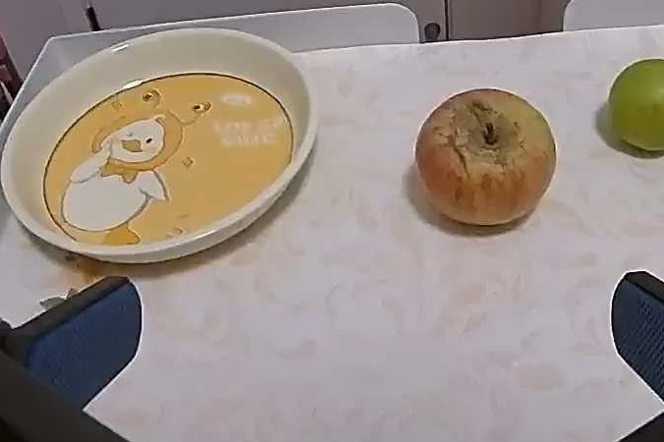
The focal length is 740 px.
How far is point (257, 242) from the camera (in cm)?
39.7
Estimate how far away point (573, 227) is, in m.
0.39
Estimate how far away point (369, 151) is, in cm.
44.5
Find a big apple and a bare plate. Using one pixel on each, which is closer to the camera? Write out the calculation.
Big apple: at (484, 156), depth ≈ 35.8 cm
Bare plate: at (31, 122), depth ≈ 44.2 cm
Comparison: 35.8 < 44.2
Closer to the camera: big apple
